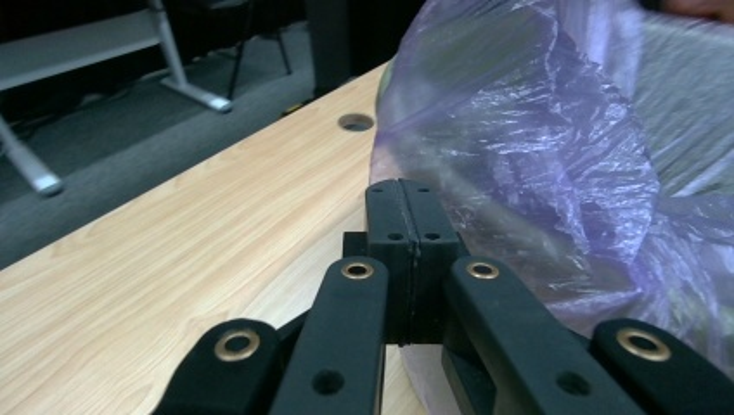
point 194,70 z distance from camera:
206.6 cm
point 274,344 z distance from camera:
5.8 cm
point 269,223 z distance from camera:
36.5 cm
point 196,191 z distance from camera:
39.8 cm
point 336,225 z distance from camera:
36.7 cm
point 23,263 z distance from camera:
32.2 cm
